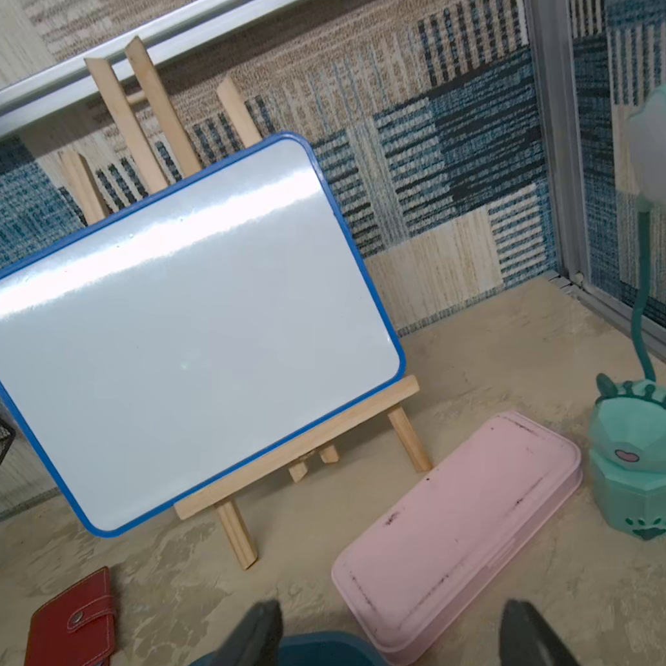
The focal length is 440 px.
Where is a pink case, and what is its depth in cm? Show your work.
Position in the image: (421, 563)
Edges: (361, 625), (547, 429)
Span in the image = √((547 − 361)² + (625 − 429)²) = 270 px
Physical span ≈ 19.9 cm
Depth = focal length × physical span / span in the image = 440 × 19.9 / 270 = 32.4 cm
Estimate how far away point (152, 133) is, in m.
0.472
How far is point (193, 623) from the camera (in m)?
0.377
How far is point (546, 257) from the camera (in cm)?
63.5
